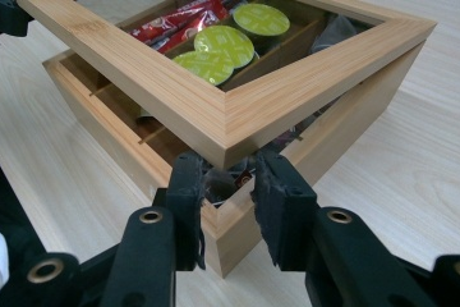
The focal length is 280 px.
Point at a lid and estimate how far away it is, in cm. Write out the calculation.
Position in the image: (261, 19)
Endpoints: (234, 19), (288, 19)
Size in the image = 288 − 234 = 54 px
True size ≈ 5.2 cm
Distance from the camera = focal length × true size / size in the image = 280 × 5.2 / 54 = 27.0 cm
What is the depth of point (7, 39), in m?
0.445
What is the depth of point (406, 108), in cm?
27.2
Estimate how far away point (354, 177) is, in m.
0.231
